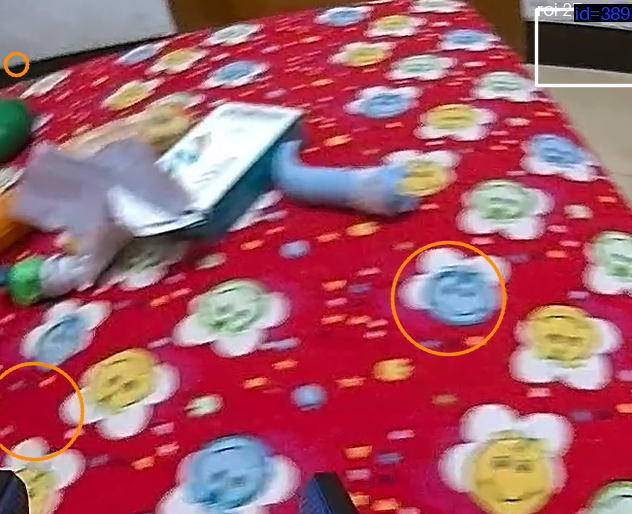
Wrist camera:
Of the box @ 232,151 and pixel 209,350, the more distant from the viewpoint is the box @ 232,151.
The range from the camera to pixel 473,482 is 16.5 cm.
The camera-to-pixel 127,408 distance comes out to 19.9 cm.
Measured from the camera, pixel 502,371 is 19.3 cm away.
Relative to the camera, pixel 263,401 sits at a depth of 19.7 cm.
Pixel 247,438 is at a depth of 18.6 cm.
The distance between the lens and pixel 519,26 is 144.9 cm.
